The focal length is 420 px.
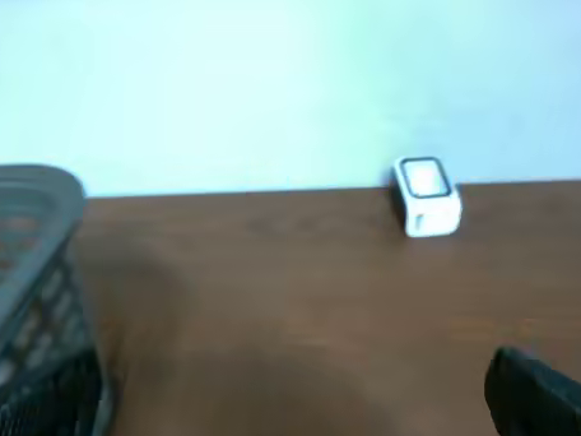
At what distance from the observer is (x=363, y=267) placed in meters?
0.63

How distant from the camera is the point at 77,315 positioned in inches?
12.93

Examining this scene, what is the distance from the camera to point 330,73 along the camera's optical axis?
2.191 ft

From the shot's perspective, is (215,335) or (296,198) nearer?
(215,335)

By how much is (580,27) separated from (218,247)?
66.9cm

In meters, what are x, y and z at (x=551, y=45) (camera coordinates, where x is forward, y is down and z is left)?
(0.662, -0.277, -0.418)

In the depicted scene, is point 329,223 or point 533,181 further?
point 533,181

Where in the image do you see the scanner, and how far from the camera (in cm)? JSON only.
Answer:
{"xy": [427, 196], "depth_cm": 64.6}

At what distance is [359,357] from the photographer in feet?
1.67

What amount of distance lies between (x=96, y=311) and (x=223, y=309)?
0.18m

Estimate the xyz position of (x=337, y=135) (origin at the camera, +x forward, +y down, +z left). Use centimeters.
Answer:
(73.9, -14.6, -8.3)

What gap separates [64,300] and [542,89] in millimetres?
776

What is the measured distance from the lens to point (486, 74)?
68.4cm

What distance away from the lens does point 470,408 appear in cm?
45.8

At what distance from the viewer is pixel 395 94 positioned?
698 mm

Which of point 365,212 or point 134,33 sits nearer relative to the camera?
point 134,33

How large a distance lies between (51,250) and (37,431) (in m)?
0.20

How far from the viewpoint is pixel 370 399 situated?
466mm
